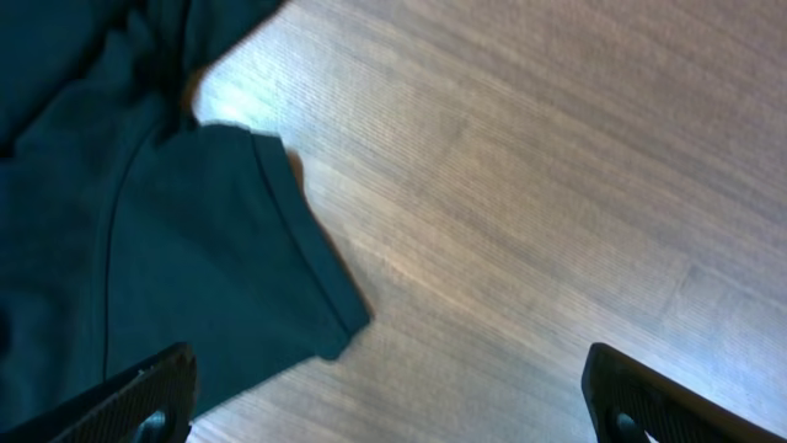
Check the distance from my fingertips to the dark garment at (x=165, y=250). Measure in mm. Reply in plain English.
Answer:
The Euclidean distance from the gripper fingertips to the dark garment is 164 millimetres.
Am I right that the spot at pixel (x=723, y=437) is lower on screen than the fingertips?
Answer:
Yes.
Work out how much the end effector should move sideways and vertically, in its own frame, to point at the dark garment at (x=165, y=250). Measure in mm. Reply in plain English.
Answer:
In the gripper's own frame, pointing the fingers straight at the dark garment at (x=165, y=250) calls for a shift of 119 millimetres to the left and 32 millimetres down.
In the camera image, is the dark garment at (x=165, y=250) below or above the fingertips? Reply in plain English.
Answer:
The dark garment at (x=165, y=250) appears above the fingertips in the camera image.
